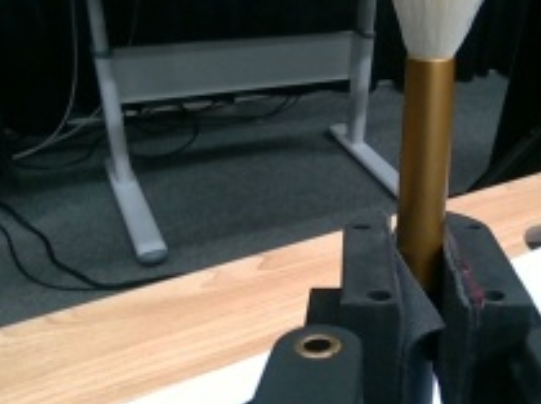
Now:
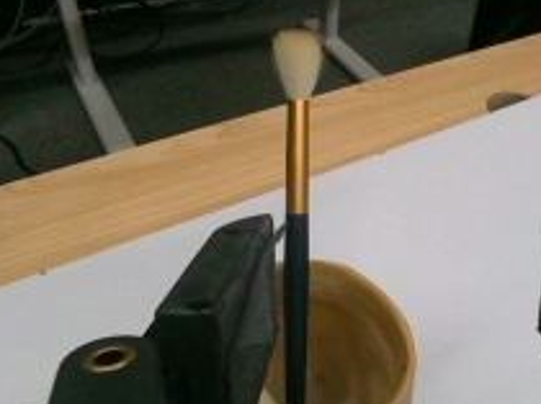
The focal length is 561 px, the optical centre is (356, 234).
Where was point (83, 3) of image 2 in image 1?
[126, 107]
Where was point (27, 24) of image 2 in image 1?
[72, 123]
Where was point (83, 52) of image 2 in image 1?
[122, 152]
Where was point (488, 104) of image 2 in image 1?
[525, 237]
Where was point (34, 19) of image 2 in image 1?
[80, 119]
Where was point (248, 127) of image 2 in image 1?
[288, 258]
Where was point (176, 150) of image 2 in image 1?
[217, 281]
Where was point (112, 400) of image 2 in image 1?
on the gripper
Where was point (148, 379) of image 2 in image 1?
on the gripper
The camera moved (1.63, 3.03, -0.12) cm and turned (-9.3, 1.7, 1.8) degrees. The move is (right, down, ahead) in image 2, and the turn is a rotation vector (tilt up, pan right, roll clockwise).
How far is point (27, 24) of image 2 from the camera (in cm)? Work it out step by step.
In image 1: (72, 123)
Lens distortion: small
Corrected for the turn = (72, 123) rotated by (9.3, -1.7, -1.8) degrees = (32, 32)
Parallax in y = 32 − 24 = 8 px, too small to triangulate
Depth ≈ 164.8 cm
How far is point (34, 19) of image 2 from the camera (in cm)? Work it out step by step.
In image 1: (80, 119)
Lens distortion: small
Corrected for the turn = (80, 119) rotated by (9.3, -1.7, -1.8) degrees = (40, 27)
Parallax in y = 27 − 19 = 8 px, too small to triangulate
Depth ≈ 165.2 cm
